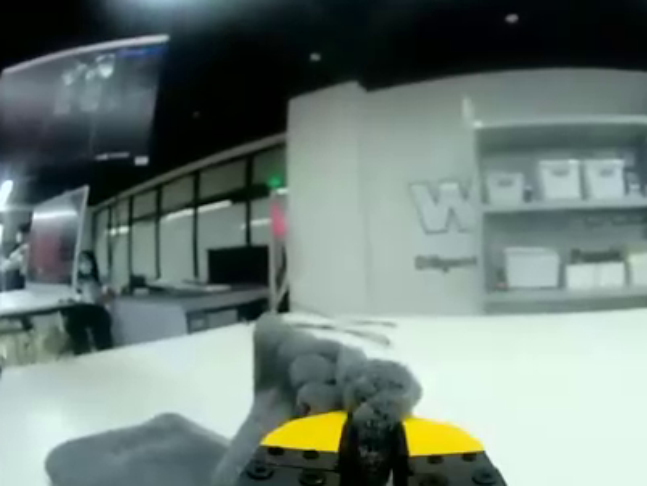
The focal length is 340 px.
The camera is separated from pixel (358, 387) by 0.11 m.
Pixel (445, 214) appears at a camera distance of 2.67 m.
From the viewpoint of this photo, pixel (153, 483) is 0.18 m away.
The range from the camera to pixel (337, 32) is 2.52 m.
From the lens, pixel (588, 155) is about 2.07 m away.
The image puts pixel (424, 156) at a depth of 2.79 m.
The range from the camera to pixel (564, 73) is 2.19 m.
